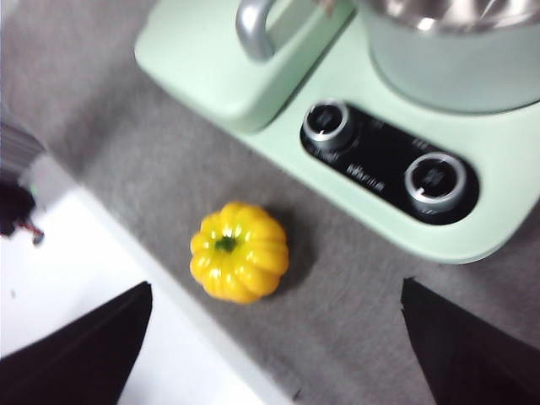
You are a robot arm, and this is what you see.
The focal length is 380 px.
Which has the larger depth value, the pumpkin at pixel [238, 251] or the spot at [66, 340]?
The pumpkin at pixel [238, 251] is the more distant one.
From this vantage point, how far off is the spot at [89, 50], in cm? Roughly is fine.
About 53 cm.
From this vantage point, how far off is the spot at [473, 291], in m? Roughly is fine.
Close to 0.27 m.
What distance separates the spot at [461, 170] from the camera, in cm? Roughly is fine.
About 22 cm from the camera.
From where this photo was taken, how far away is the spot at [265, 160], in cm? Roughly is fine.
That's 37 cm.
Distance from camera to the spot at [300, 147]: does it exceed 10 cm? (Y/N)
Y
